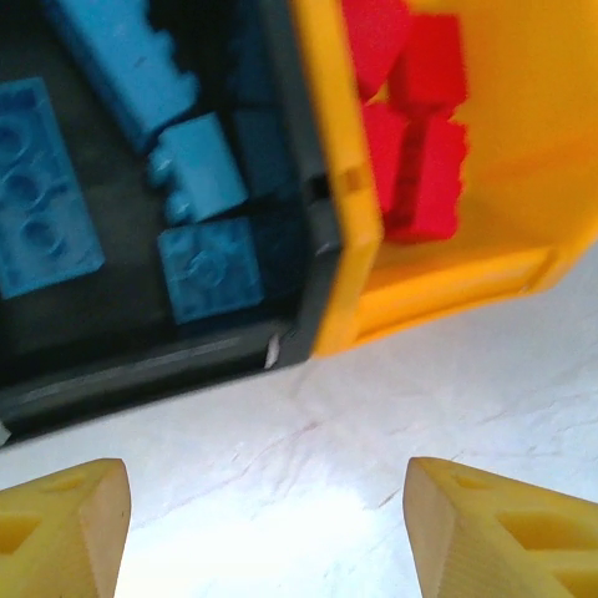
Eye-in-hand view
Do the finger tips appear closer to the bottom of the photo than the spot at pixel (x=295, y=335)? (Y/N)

Y

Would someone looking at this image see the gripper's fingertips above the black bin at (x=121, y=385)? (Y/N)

N

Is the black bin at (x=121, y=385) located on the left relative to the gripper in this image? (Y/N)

Y

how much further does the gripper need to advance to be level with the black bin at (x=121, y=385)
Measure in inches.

2.3

